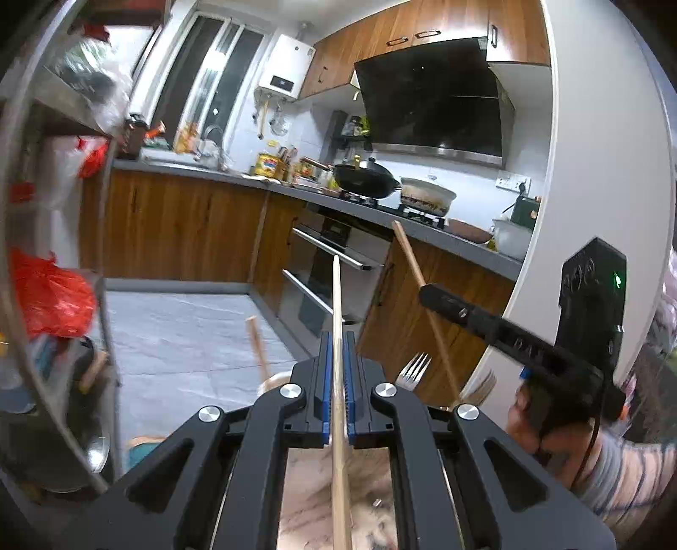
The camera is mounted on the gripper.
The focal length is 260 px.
<question>how far away is point (x=173, y=116) from the camera in this shot
(Unit: centimetres)</question>
<answer>144.8 centimeters.</answer>
<question>Need the farther of point (x=445, y=132) and point (x=354, y=207) from the camera.</question>
<answer>Point (x=445, y=132).</answer>
<question>Point (x=512, y=228) vs point (x=350, y=254): is the first one farther from the camera?</question>
<answer>No.</answer>
<question>Can you tell how far point (x=180, y=188) is from the camera? (Unit: centimetres)</question>
<answer>122.7 centimeters.</answer>
<question>What is the direct line distance between point (x=512, y=228) and point (x=445, y=132)? (Unit: centimetres)</question>
<answer>78.4 centimeters.</answer>
